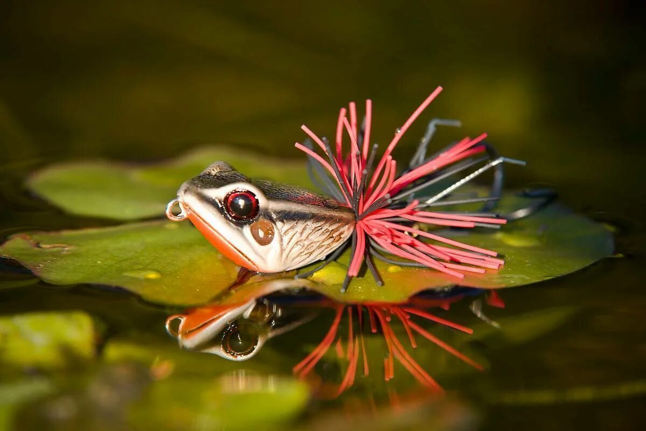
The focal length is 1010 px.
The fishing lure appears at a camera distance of 0.266 m.
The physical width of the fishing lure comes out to 0.046 m.
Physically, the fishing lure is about 0.085 m in length.
